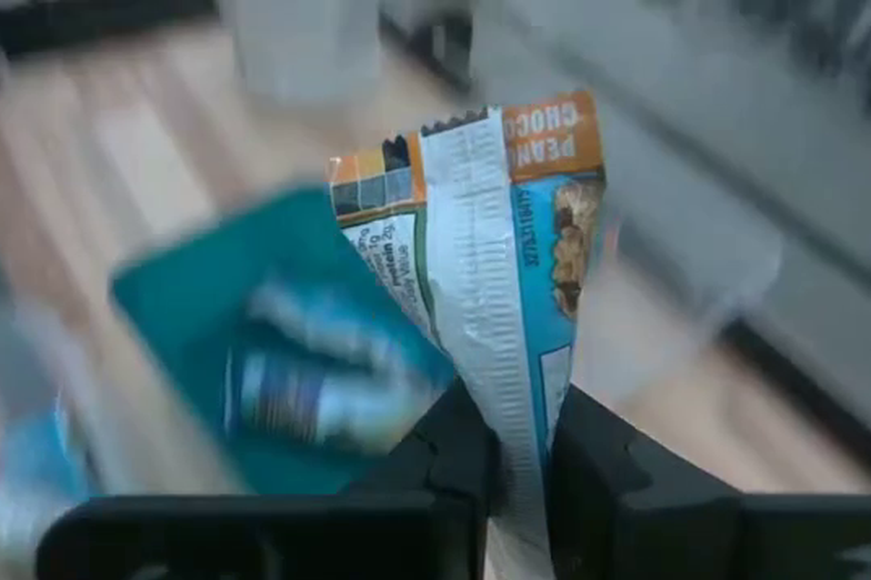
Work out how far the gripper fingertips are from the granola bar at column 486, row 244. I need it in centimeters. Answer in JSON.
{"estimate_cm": 4.3}

